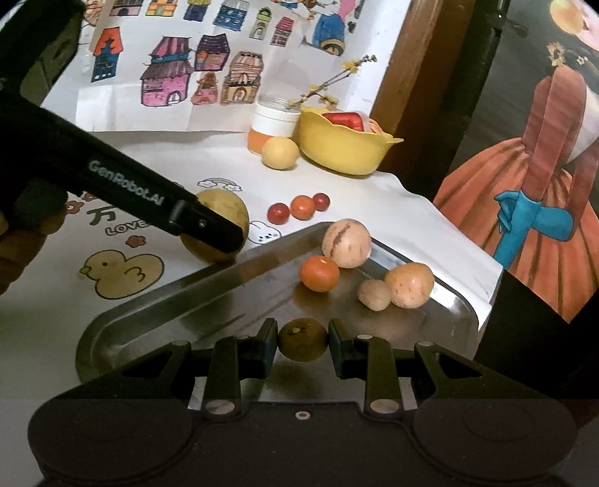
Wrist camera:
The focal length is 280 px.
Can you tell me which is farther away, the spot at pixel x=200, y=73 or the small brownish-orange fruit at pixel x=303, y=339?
The spot at pixel x=200, y=73

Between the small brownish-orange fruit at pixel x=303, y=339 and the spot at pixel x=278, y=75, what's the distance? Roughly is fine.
50 centimetres

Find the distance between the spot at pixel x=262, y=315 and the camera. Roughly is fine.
20 centimetres

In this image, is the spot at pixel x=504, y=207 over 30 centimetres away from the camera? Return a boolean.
True

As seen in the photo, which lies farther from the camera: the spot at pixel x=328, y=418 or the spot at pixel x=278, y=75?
The spot at pixel x=278, y=75

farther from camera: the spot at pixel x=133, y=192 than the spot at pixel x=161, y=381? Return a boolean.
True

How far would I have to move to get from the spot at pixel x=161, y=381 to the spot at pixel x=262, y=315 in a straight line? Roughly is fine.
14 centimetres

